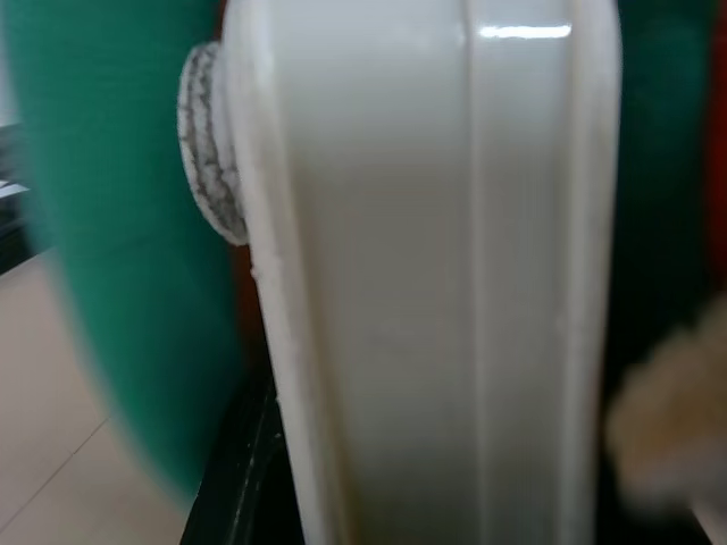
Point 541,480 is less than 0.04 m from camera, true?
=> No
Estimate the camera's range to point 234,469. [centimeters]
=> Roughly 5.7 cm.
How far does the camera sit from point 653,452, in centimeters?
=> Around 5.4 cm.
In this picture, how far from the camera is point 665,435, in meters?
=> Maybe 0.055 m.
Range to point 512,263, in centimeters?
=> Its depth is about 5.1 cm.
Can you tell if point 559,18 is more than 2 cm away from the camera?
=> Yes
